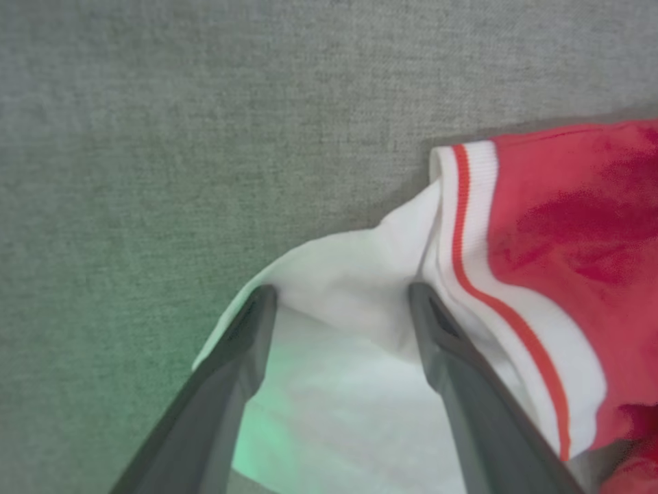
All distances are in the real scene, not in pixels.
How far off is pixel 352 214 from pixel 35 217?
0.258 ft

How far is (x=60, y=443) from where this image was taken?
0.326 ft

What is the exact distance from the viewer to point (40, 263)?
0.084m

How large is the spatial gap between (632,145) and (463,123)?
55mm

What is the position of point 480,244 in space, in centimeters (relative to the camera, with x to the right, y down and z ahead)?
(4.5, -0.1, 9.7)

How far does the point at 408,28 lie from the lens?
8.7 centimetres

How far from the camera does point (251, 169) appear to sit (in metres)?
0.088

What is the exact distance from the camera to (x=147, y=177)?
0.083 meters

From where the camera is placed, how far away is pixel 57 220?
0.270ft

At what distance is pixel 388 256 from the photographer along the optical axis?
9.3 cm

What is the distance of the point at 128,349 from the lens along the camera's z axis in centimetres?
9.4

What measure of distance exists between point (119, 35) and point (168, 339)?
77mm

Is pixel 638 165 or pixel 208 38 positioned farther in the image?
pixel 638 165

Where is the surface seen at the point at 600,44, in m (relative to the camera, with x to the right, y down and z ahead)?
(0.086, -0.064, 0.096)

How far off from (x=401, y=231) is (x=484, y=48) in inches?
2.31
